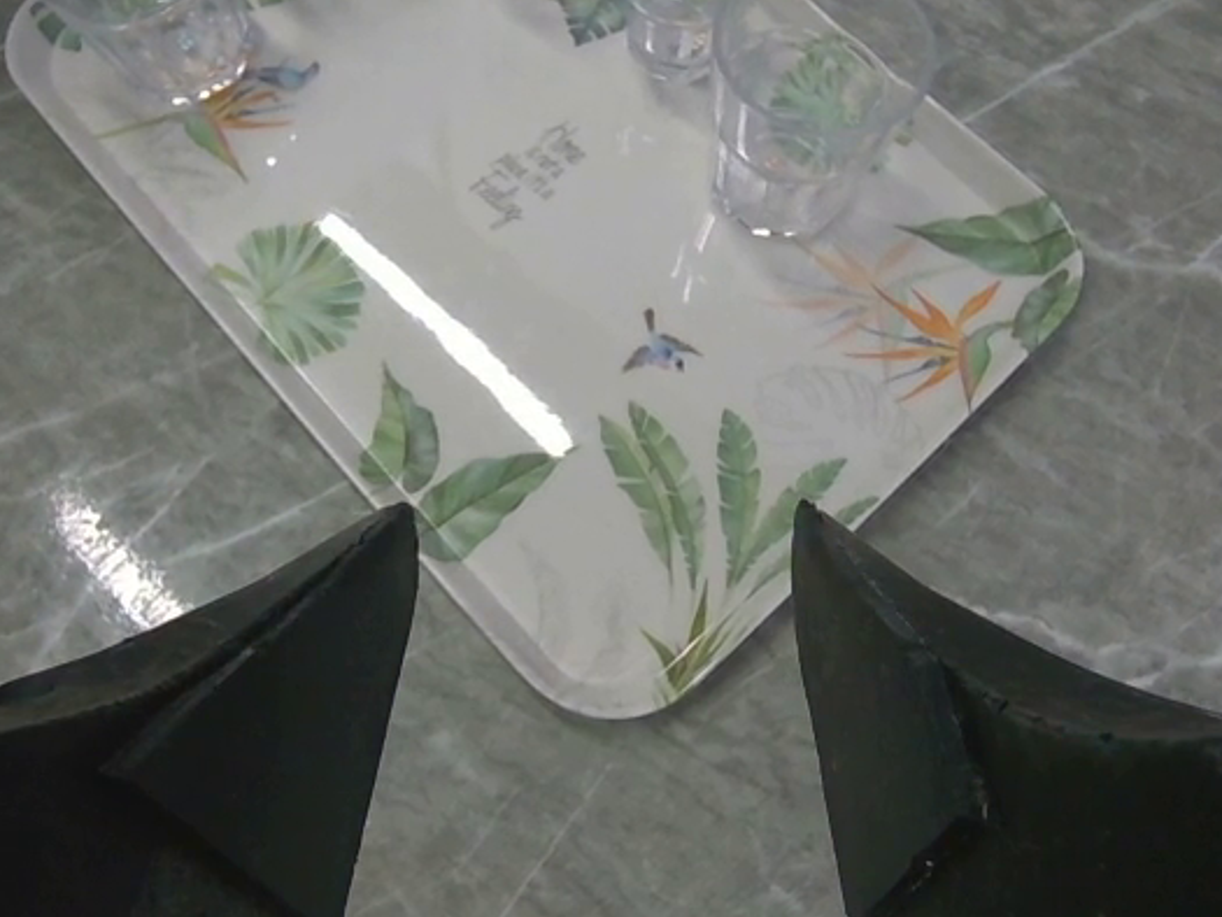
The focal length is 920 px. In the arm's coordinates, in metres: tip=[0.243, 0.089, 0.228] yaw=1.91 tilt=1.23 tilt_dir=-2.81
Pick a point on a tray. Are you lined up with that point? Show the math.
Tray: at (441, 217)
Spot straight below the gripper: (616, 658)
Gap right in the image ~ -0.081 m
Gap up in the image ~ 0.190 m
Image right, in the arm's axes = (cos(yaw), sin(yaw)) = (cos(1.91), sin(1.91)) = (-0.333, 0.943)
Image up, in the arm's axes = (-sin(yaw), cos(yaw)) = (-0.943, -0.333)
Move = gap right * image right + gap up * image up = -0.081 * (-0.333, 0.943) + 0.190 * (-0.943, -0.333) = (-0.152, -0.140) m
Target = tip + move = (0.243, 0.089) + (-0.152, -0.140) = (0.091, -0.051) m
Length of the move = sqrt((-0.152)**2 + (-0.140)**2) = 0.207 m
Lined up (within 0.02 m)? 0.207 >= 0.02, so no
